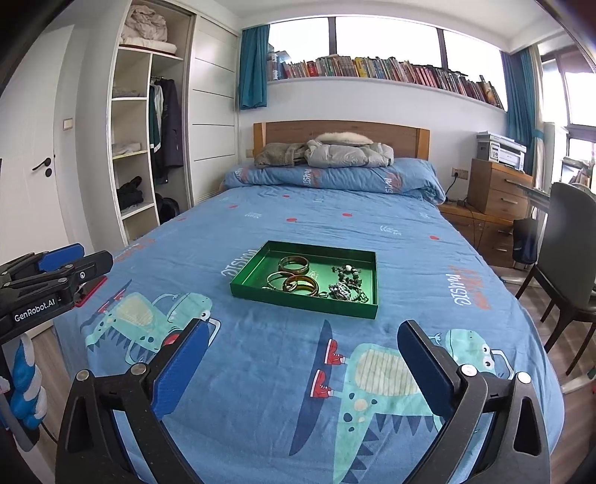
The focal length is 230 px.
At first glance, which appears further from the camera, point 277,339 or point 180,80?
point 180,80

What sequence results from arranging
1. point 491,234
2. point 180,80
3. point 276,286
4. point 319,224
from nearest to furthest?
point 276,286
point 319,224
point 180,80
point 491,234

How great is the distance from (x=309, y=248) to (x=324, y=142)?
48.40 inches

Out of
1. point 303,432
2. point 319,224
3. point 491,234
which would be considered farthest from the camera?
point 491,234

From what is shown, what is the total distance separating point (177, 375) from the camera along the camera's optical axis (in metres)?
0.072

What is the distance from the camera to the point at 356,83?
1553 mm

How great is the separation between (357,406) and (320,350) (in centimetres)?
11.4

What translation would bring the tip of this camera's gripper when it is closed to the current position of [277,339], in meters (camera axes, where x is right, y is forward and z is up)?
(-0.045, 0.245, -0.110)

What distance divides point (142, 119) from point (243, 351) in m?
1.599

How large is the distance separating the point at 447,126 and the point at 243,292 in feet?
6.856

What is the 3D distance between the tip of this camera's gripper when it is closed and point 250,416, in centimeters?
23.4

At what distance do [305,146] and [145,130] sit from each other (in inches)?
46.28

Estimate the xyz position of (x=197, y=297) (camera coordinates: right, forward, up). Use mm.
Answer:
(-235, 469, -96)

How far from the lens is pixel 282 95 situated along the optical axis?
175.3 cm

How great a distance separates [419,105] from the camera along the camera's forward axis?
4.865 ft

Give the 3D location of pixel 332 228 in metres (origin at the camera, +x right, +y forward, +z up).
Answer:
(0.105, 0.835, 0.093)

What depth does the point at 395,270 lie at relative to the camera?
570mm

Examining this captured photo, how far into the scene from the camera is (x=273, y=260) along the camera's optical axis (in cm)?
60.8

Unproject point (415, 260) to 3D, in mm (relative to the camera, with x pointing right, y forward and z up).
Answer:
(327, 617, -19)

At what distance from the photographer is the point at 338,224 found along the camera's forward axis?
2.834ft

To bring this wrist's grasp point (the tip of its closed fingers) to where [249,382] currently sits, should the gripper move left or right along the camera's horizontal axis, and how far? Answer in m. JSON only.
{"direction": "left", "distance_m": 0.082}

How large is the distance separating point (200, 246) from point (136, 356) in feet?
1.457

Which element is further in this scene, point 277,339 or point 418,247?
point 418,247

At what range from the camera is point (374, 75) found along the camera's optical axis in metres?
1.478

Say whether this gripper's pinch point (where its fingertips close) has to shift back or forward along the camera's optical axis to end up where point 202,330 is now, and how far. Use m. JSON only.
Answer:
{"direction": "back", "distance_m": 0.028}

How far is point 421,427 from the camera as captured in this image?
0.698 ft

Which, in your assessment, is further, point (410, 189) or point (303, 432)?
point (410, 189)
